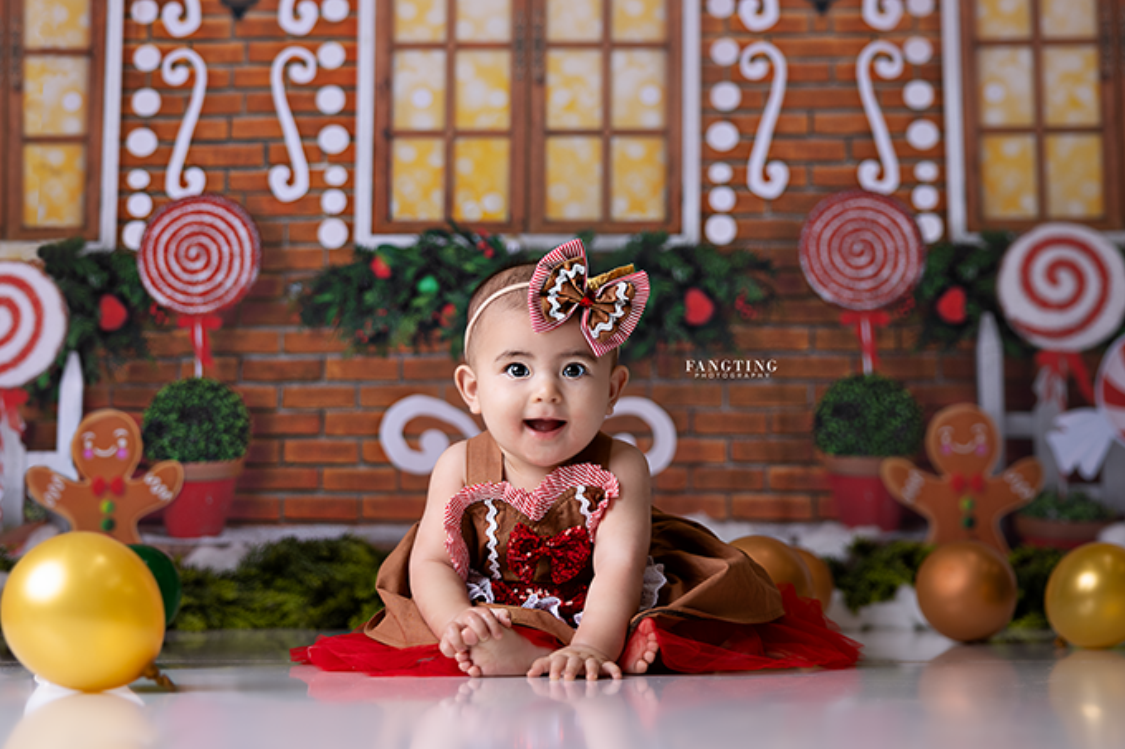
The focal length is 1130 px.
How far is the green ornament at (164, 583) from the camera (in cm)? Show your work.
Opposite edges: (133, 543), (171, 624)
Real size ≈ 20.6 cm
Size in the image = √((171 - 133)² + (624 - 543)²) = 89 px
Depth = focal length × real size / size in the image = 1130 × 20.6 / 89 = 261.6 cm
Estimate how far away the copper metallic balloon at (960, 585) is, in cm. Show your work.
Opposite edges: (916, 591), (1017, 591)
Real size ≈ 22.6 cm
Size in the image = 1017 - 916 = 101 px
Depth = focal length × real size / size in the image = 1130 × 22.6 / 101 = 252.9 cm
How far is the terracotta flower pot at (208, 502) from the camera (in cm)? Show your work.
Opposite edges: (243, 456), (171, 535)
Real size ≈ 31.6 cm
Size in the image = √((243 - 171)² + (535 - 456)²) = 107 px
Depth = focal length × real size / size in the image = 1130 × 31.6 / 107 = 333.7 cm
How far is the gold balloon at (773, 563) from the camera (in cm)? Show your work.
Opposite edges: (747, 535), (816, 597)
Real size ≈ 20.8 cm
Size in the image = √((816 - 747)² + (597 - 535)²) = 93 px
Depth = focal length × real size / size in the image = 1130 × 20.8 / 93 = 252.7 cm
